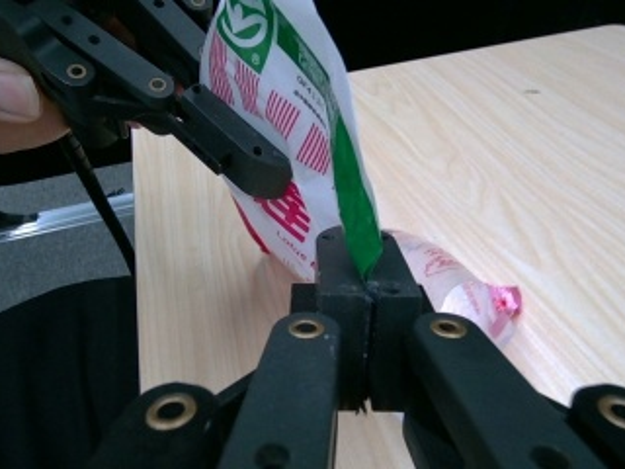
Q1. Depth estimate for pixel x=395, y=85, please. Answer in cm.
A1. Somewhere near 43.7 centimeters.

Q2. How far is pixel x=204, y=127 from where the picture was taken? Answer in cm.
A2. 12.9 centimeters.

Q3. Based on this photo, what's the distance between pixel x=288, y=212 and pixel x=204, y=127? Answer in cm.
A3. Roughly 3.9 centimeters in a straight line.

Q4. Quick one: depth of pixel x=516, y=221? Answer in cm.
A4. I'd say 28.8 centimeters.

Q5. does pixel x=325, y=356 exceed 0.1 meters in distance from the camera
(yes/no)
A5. no

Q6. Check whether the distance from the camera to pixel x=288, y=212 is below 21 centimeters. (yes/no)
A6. yes

